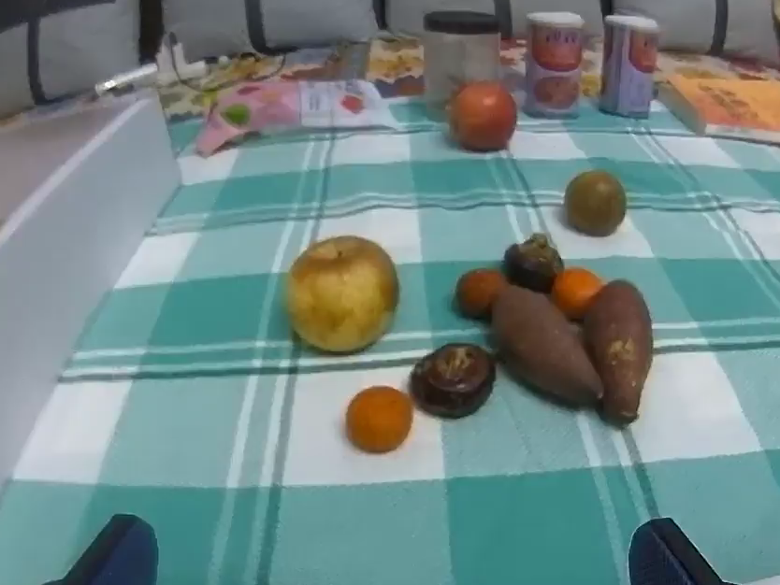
Operator: Moving from the red fruit seen at (482,111) to the yellow apple, does the horizontal pixel coordinate increase?
A. no
B. yes
Robot: A
Operator: If someone pokes the left side of the yellow apple from the camera's perspective, does it slide farther or closer with respect to the red fruit seen at (482,111)?
A. closer
B. farther
Robot: A
Operator: If this photo were rotated 180 degrees, which side would the brown-green round fruit seen at (596,195) be on, left or right?
A. right
B. left
Robot: B
Operator: If the yellow apple and the red fruit seen at (482,111) swapped places, would the yellow apple look bigger to the camera afterward?
A. yes
B. no
Robot: B
Operator: With two side-by-side cameras at this spot, which would have the bigger pixel offset between views: the yellow apple or the red fruit seen at (482,111)?
A. the yellow apple
B. the red fruit
Robot: A
